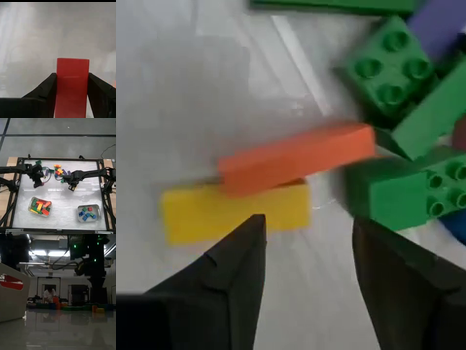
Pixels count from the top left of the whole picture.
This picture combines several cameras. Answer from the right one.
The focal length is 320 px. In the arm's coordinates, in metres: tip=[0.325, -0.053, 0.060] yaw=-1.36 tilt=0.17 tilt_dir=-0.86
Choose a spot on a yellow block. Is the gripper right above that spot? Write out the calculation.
Yellow block: pixel (234, 210)
Spot straight below the gripper: (288, 185)
Gap right in the picture ≈ -0.026 m
Gap up in the picture ≈ -0.012 m
Picture right, in the arm's axes = (cos(yaw), sin(yaw)) = (cos(-1.36), sin(-1.36)) = (0.209, -0.978)
Picture up, in the arm's axes = (-sin(yaw), cos(yaw)) = (0.978, 0.209)
Move = gap right × picture right + gap up × picture up = -0.026 × (0.209, -0.978) + (-0.012) × (0.978, 0.209) = (-0.017, 0.023) m
Goal = tip + move = (0.325, -0.053) + (-0.017, 0.023) = (0.308, -0.030) m
Distance to move = √((-0.017)² + 0.023²) = 0.029 m
Lined up (within 0.02 m)? 0.029 ≥ 0.02, so no
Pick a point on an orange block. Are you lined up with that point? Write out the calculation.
Orange block: pixel (296, 155)
Spot straight below the gripper: (288, 185)
Gap right in the picture ≈ 0.003 m
Gap up in the picture ≈ 0.017 m
Picture right, in the arm's axes = (cos(yaw), sin(yaw)) = (cos(-1.36), sin(-1.36)) = (0.209, -0.978)
Picture up, in the arm's axes = (-sin(yaw), cos(yaw)) = (0.978, 0.209)
Move = gap right × picture right + gap up × picture up = 0.003 × (0.209, -0.978) + 0.017 × (0.978, 0.209) = (0.017, 0.001) m
Goal = tip + move = (0.325, -0.053) + (0.017, 0.001) = (0.342, -0.052) m
Distance to move = √(0.017² + 0.001²) = 0.017 m
Lined up (within 0.02 m)? 0.017 < 0.02, so yes
